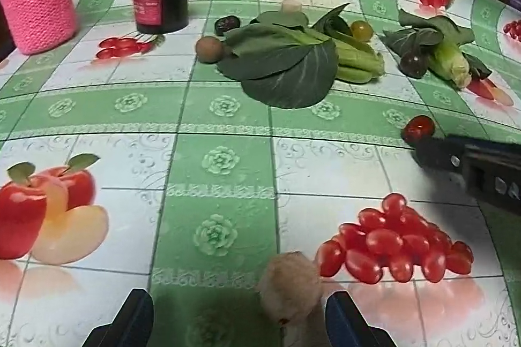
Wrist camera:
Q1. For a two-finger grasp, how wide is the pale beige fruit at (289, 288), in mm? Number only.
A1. 25

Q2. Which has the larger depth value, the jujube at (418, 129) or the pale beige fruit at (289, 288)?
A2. jujube

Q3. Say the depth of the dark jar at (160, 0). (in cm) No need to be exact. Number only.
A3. 26

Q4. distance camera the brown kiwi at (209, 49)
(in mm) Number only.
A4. 238

